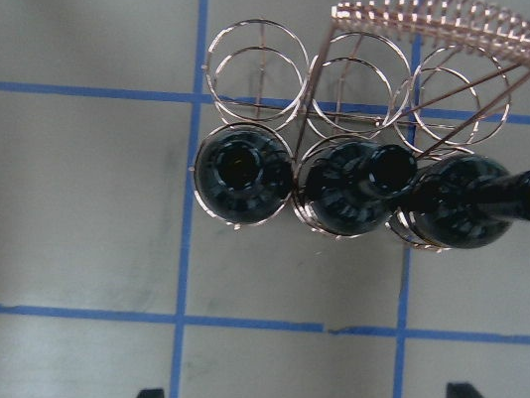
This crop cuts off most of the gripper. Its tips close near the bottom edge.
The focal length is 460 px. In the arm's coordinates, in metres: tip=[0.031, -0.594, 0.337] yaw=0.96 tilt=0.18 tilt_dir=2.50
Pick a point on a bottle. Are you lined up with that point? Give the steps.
Bottle: pixel (242, 171)
Spot straight below the gripper: (279, 306)
Error right in the picture ≈ -0.024 m
Error up in the picture ≈ 0.095 m
Picture right, in the arm's axes = (cos(yaw), sin(yaw)) = (cos(0.96), sin(0.96)) = (0.574, 0.819)
Picture up, in the arm's axes = (-sin(yaw), cos(yaw)) = (-0.819, 0.574)
Move = error right × picture right + error up × picture up = -0.024 × (0.574, 0.819) + 0.095 × (-0.819, 0.574) = (-0.092, 0.035) m
New position = tip + move = (0.031, -0.594) + (-0.092, 0.035) = (-0.061, -0.559) m
Length of the move = √((-0.092)² + 0.035²) = 0.098 m
Lined up (within 0.02 m)? 0.098 ≥ 0.02, so no
